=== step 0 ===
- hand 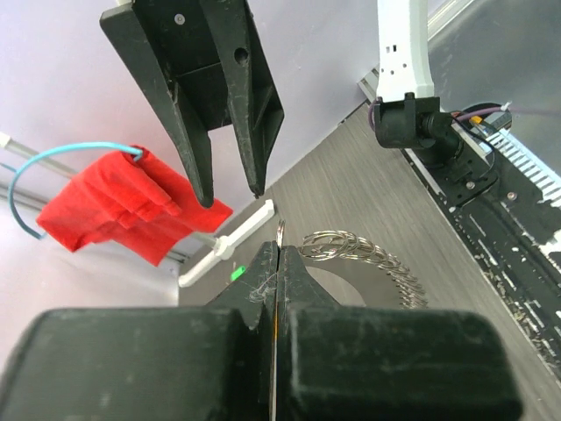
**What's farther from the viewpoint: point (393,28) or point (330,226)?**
point (330,226)

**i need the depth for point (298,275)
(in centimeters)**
10.5

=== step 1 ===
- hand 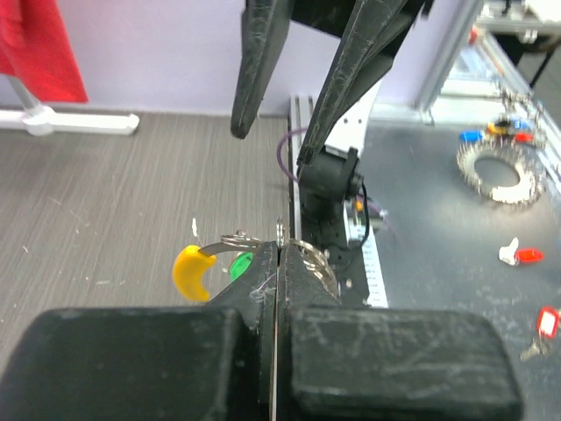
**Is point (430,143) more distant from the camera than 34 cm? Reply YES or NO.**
YES

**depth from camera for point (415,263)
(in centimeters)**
52.8

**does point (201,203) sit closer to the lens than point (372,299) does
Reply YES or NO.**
NO

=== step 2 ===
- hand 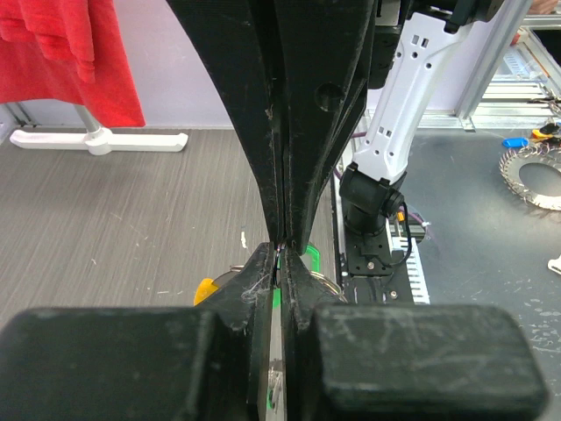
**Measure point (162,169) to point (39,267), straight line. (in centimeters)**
26.7

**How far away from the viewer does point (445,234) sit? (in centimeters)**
57.6

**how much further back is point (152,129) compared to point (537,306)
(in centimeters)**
25.9

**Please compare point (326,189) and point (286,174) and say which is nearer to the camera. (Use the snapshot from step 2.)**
point (286,174)

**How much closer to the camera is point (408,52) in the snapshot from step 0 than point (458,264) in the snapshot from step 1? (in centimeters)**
10.2

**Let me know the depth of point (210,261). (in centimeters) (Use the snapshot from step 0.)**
89.0

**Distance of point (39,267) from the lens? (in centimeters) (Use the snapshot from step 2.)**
55.3

